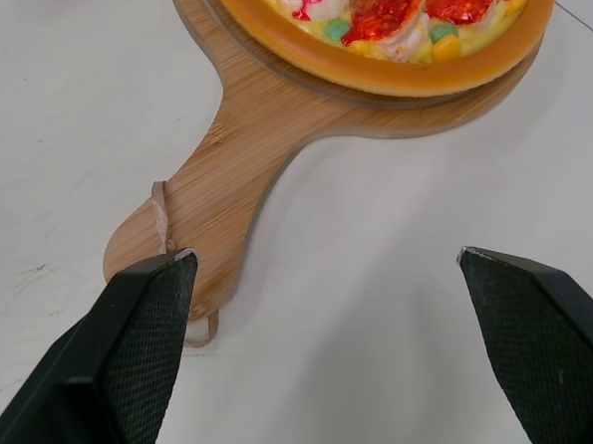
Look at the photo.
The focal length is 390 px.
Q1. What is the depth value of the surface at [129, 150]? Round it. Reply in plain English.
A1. Looking through the camera, the surface at [129, 150] is about 0.16 m away.

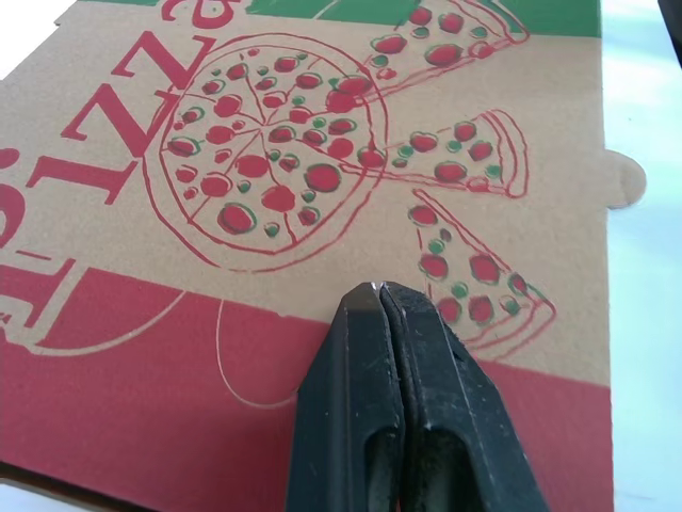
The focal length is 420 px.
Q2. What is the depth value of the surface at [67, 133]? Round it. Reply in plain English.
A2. Looking through the camera, the surface at [67, 133] is about 0.14 m away.

